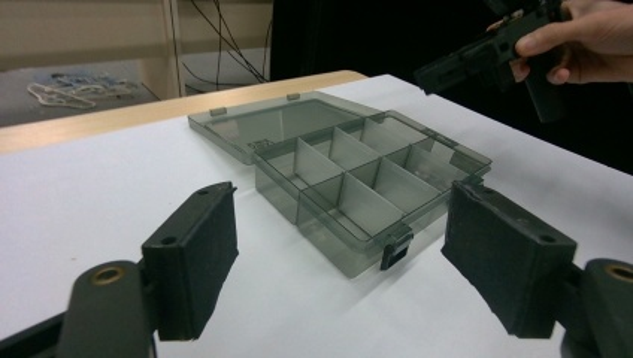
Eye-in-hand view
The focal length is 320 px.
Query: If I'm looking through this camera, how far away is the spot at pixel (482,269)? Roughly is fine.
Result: ~3 inches
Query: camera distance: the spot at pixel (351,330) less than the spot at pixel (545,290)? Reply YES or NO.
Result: NO
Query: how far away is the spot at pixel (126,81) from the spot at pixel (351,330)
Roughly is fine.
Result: ~87 inches
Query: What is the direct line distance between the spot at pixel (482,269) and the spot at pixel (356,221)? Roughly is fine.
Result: ~7 inches
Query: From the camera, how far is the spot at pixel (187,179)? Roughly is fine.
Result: ~12 inches
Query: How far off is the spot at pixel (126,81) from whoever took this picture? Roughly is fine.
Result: ~77 inches
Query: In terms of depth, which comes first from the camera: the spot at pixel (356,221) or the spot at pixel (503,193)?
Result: the spot at pixel (356,221)
